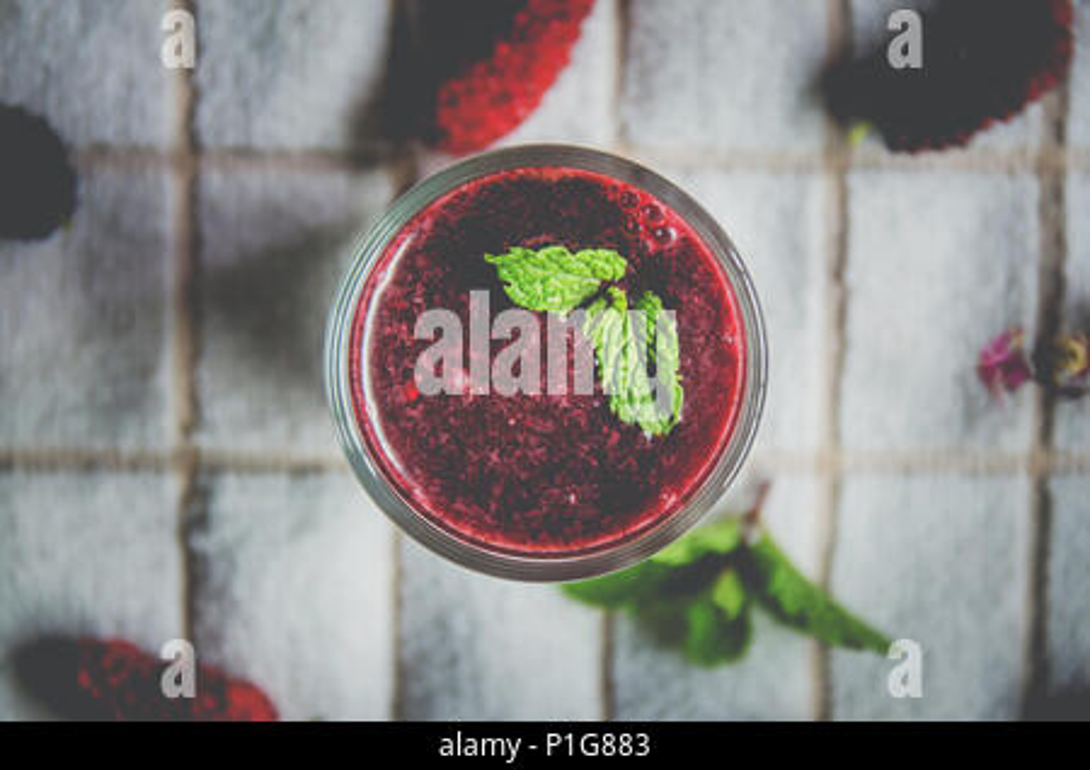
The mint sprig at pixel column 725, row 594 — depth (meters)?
0.302 meters
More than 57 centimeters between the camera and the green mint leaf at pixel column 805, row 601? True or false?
false
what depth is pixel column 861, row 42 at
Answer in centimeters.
30.3 centimeters
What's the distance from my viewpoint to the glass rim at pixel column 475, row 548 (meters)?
0.271 meters
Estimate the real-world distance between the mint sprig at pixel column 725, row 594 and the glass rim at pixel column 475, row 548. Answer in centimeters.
6.2 centimeters
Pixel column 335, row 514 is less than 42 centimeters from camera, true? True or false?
true
